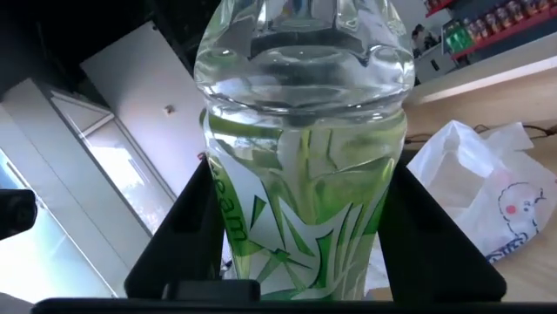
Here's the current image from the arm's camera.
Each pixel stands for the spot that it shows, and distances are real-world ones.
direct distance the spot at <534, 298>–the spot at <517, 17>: 2.12 metres
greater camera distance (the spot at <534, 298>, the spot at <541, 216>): the spot at <541, 216>
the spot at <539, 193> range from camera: 0.39 metres
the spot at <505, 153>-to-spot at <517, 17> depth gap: 1.29 metres
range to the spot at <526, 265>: 0.34 metres
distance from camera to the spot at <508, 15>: 1.76 metres
